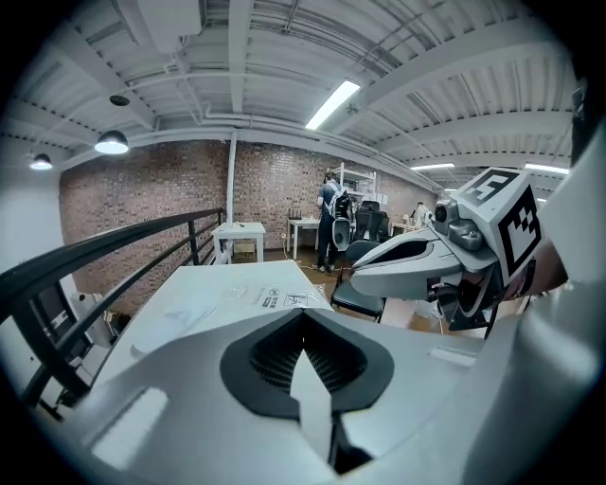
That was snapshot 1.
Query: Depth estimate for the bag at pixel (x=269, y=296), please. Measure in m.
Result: 0.48 meters
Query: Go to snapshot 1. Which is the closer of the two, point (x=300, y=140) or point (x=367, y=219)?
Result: point (x=367, y=219)
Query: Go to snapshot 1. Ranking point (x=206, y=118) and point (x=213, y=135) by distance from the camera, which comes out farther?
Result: point (x=213, y=135)
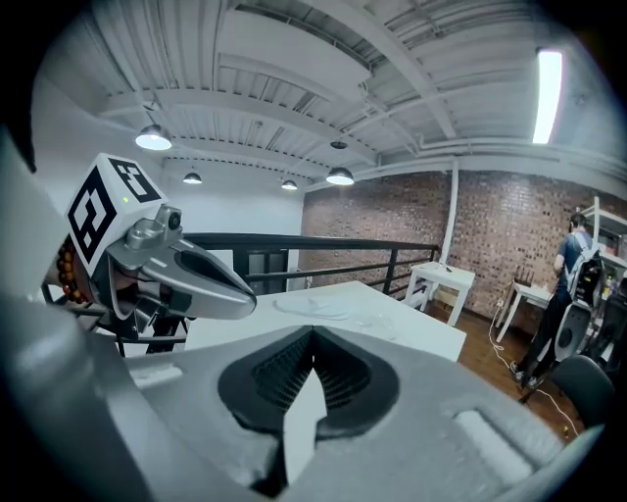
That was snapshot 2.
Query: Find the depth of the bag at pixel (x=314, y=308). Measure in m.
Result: 0.54 meters
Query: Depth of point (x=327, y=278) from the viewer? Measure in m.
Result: 5.02 meters
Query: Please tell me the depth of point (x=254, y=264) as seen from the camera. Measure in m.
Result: 5.96 meters
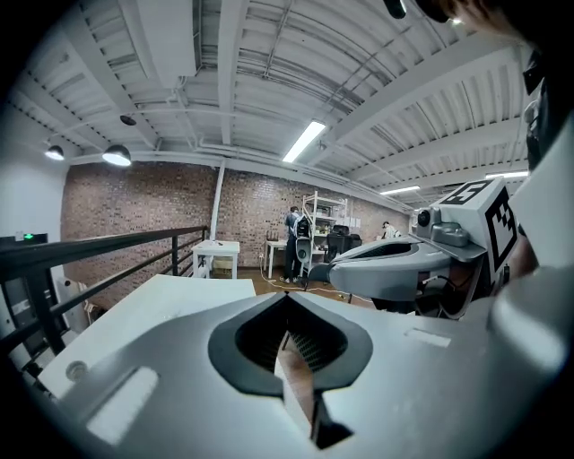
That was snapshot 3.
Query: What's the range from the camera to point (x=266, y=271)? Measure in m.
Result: 3.13 meters
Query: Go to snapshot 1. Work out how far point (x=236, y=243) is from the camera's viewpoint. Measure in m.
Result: 2.67 meters
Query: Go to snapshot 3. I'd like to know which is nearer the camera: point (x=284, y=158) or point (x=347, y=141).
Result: point (x=347, y=141)
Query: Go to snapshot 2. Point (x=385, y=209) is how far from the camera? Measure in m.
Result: 3.17 meters
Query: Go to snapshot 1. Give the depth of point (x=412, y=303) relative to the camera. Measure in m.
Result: 1.53 meters
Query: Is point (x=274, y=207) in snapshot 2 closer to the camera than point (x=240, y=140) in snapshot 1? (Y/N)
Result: N
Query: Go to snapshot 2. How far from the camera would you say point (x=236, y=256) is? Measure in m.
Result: 0.67 meters
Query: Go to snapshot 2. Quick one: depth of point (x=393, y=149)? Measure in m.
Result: 2.70 meters
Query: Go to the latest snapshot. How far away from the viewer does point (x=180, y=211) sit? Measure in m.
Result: 2.58 meters
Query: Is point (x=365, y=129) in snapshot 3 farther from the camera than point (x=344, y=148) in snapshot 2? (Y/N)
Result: N
